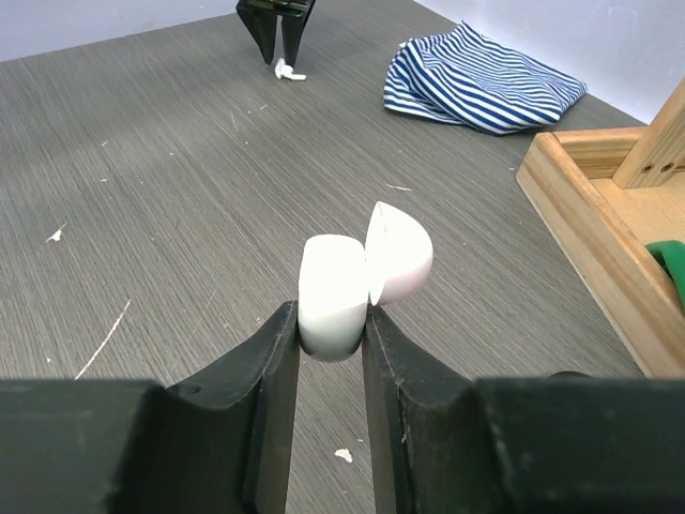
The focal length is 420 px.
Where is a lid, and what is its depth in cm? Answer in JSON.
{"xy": [401, 252], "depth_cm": 12.0}
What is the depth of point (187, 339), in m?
0.283
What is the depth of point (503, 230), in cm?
36.4
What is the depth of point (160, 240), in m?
0.336
